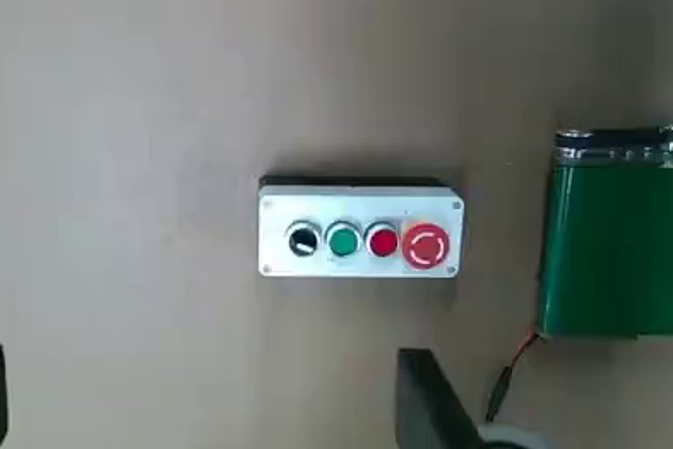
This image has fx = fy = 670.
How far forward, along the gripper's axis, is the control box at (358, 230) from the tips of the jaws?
39.3 cm
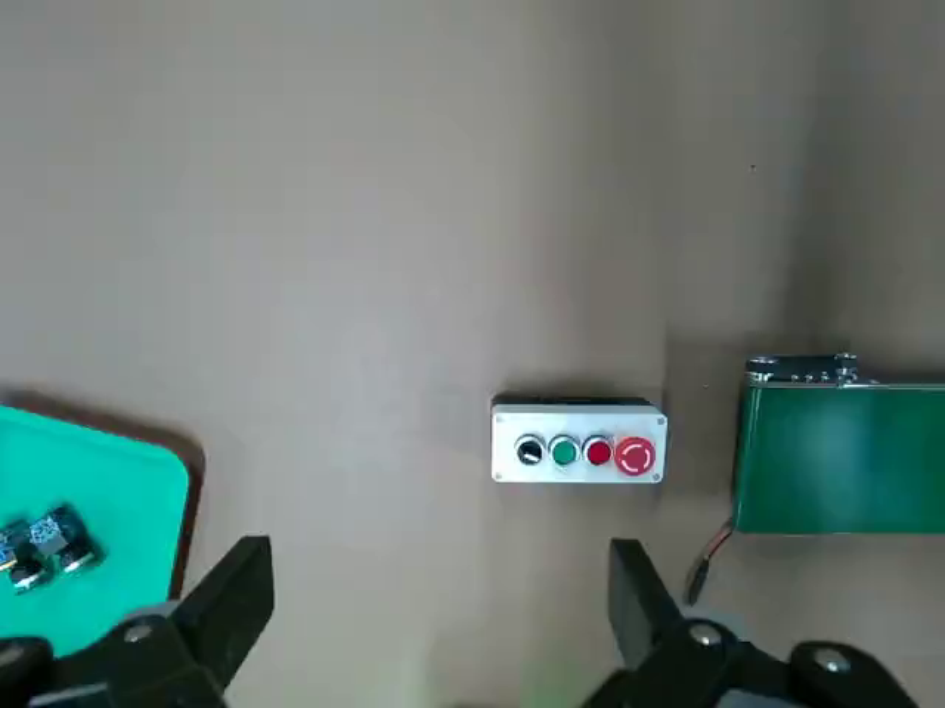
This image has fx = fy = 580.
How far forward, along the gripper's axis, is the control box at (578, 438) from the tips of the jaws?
39.7 cm
